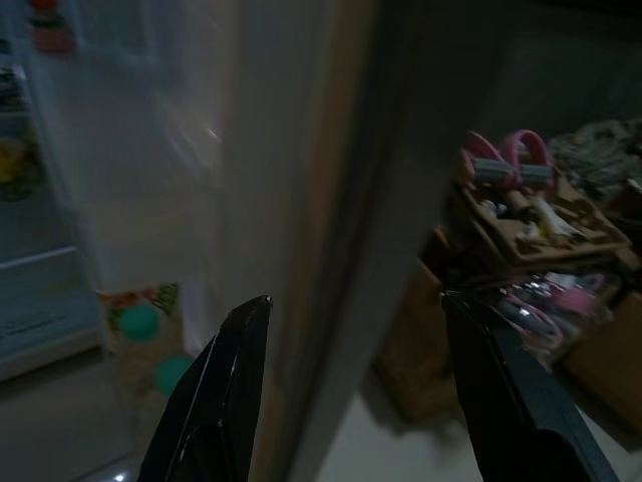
For a 5 cm opening, is the green cap at (138, 320) narrow enough?
A) No
B) Yes
B

Work out how far the green cap at (138, 320) is from the camera's viewpoint.
A) 15.4 cm
B) 28.8 cm
B

